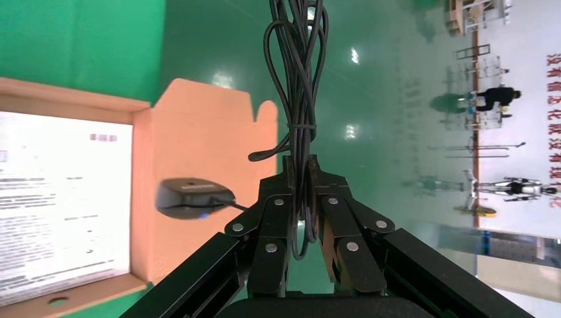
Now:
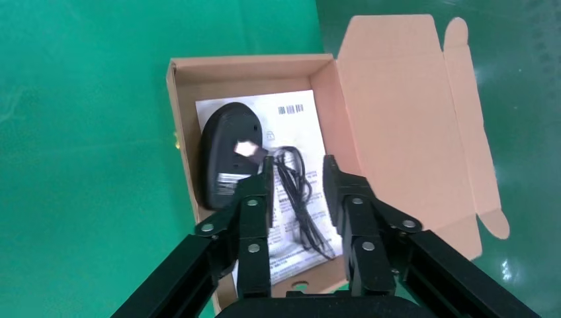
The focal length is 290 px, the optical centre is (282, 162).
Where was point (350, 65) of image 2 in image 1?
[164, 116]
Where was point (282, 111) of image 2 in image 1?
[94, 138]
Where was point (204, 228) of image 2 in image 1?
on the gripper
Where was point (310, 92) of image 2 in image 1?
[129, 127]
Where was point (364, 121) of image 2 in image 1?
[166, 164]
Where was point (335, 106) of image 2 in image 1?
[144, 146]
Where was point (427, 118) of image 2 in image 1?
[227, 172]
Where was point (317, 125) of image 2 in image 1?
[128, 157]
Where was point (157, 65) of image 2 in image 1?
out of view
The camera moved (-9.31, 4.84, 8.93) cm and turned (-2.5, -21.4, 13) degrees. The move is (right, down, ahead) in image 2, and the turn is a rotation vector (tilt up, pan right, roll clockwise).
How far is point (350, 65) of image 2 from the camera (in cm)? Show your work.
Same point in image 1: (164, 116)
Lens distortion: small
Without the rotation = (164, 116) rotated by (2.5, 21.4, -13) degrees = (269, 121)
Shift in x = 269 - 350 = -81 px
Pixels from centre = 269 - 282 = -13 px
Depth = (focal length * move right - pixels from centre * move ahead) / shift = (290 * (-9.31) - (-13) * 8.93) / (-81) = (-2699.9 - (-116.09)) / (-81) = -2583.81 / (-81) = 31.9 cm
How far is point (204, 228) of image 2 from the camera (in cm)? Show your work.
Same point in image 1: it moves with the camera, so can't triangulate
Depth by eye ≈ 9.6 cm
